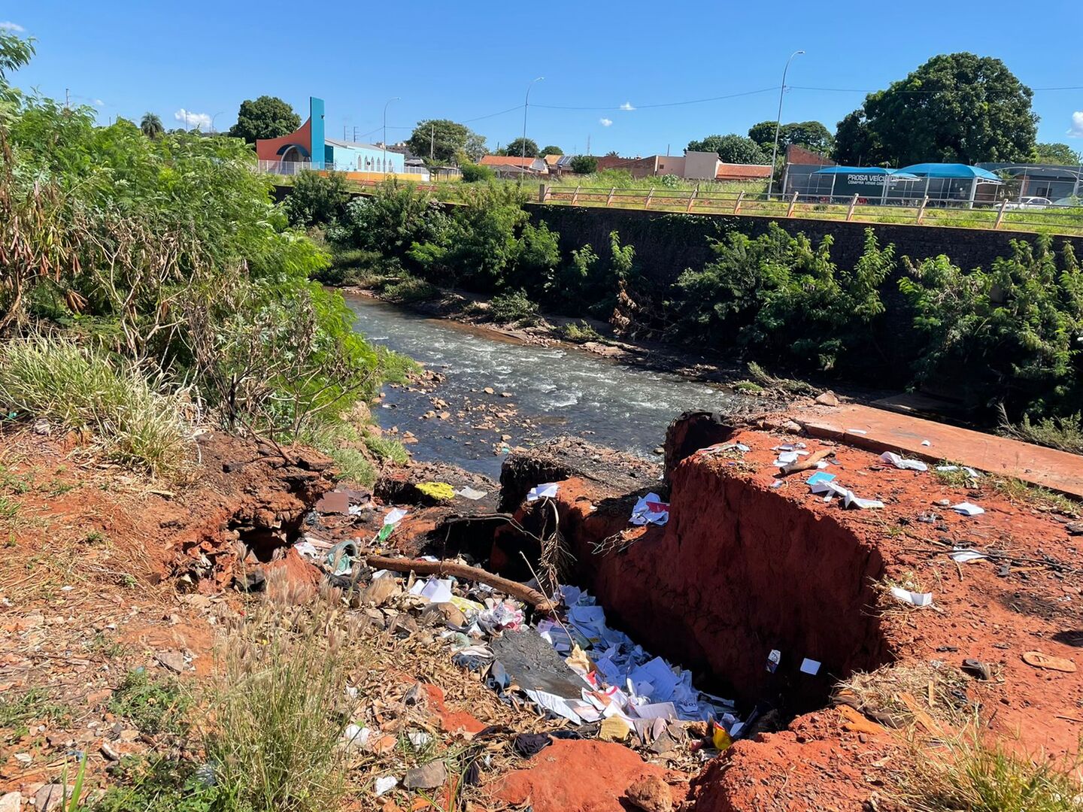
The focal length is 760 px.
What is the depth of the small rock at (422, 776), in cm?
363.1
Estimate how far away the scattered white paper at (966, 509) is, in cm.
562.5
